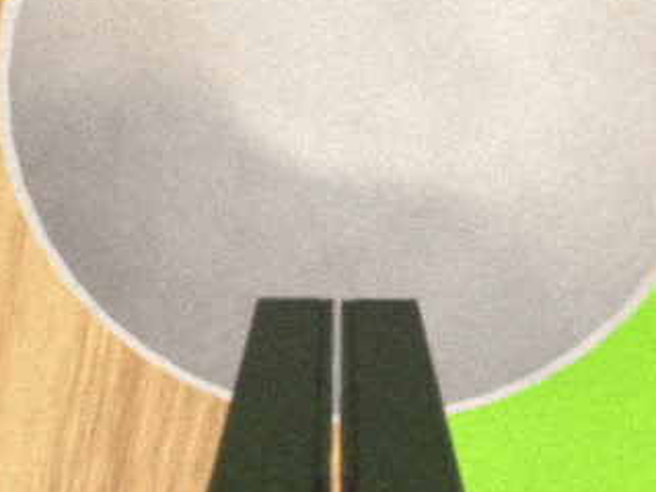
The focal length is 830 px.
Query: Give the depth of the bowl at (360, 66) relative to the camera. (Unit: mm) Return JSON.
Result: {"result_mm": 209}
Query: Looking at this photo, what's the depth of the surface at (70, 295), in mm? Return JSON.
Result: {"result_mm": 256}
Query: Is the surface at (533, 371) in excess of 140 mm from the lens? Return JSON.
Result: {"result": true}
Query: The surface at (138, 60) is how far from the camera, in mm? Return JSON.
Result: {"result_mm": 201}
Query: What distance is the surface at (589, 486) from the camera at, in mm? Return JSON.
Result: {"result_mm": 286}
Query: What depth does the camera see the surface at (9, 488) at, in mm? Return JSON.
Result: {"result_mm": 301}
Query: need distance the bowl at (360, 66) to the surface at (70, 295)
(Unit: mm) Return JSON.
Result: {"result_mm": 116}
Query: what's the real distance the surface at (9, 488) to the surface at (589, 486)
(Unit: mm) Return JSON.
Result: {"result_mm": 203}
